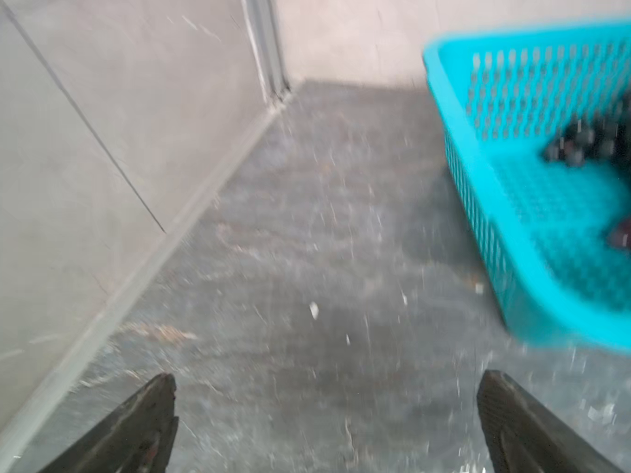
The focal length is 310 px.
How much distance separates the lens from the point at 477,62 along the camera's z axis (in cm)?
26.9

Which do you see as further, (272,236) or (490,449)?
(272,236)

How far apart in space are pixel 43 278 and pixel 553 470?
1.056 ft

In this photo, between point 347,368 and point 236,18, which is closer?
point 347,368

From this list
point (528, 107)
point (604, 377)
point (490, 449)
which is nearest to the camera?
point (490, 449)

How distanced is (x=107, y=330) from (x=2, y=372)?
0.216ft

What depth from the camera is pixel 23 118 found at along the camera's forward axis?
0.224m

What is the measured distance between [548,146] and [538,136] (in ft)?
0.047

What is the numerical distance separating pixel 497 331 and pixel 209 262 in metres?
0.236

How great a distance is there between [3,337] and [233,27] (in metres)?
0.378

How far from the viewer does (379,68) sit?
0.420 m

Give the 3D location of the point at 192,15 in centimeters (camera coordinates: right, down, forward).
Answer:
(-13.5, -22.9, 33.8)

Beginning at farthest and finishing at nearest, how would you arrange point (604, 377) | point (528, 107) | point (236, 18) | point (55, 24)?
1. point (236, 18)
2. point (528, 107)
3. point (55, 24)
4. point (604, 377)

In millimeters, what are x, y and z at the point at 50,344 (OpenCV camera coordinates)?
(-211, 80, 261)

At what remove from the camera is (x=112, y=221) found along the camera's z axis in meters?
0.299

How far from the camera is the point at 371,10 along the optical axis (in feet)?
1.232

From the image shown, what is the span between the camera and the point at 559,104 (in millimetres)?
285

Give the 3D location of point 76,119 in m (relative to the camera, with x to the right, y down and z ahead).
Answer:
(-0.193, -0.090, 0.256)

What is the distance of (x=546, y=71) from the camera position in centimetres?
26.8

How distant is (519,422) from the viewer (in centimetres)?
7.7

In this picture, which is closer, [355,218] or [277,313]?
[277,313]

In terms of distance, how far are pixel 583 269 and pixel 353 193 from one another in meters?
0.195

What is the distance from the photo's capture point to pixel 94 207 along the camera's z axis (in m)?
0.282
